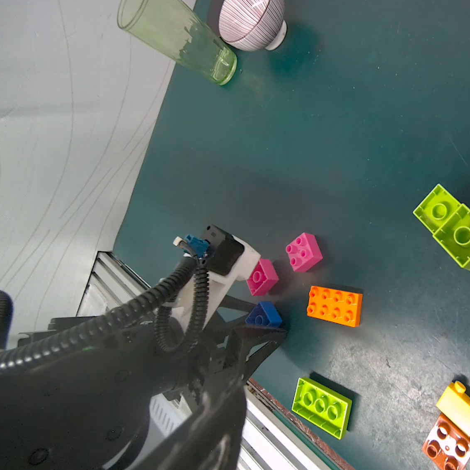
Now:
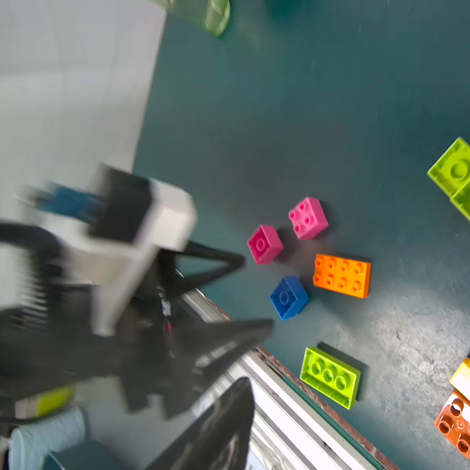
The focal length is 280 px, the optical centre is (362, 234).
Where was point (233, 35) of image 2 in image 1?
[239, 87]
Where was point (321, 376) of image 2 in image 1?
[312, 406]
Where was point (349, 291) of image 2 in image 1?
[341, 321]
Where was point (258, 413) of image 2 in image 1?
[246, 449]
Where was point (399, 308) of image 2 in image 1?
[389, 336]
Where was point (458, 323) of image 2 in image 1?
[443, 349]
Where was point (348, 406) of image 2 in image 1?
[339, 436]
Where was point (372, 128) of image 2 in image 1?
[363, 172]
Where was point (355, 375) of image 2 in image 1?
[347, 404]
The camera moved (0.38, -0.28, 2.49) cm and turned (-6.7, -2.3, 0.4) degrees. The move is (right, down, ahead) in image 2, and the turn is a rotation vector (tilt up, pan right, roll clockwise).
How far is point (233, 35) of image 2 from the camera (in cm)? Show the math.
In image 1: (239, 87)
Lens distortion: small, but non-square pixels can throw off triangulation
Depth by eye ≈ 42.6 cm
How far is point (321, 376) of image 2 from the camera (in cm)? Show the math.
In image 1: (312, 406)
Lens distortion: small, but non-square pixels can throw off triangulation
Depth by eye ≈ 28.2 cm
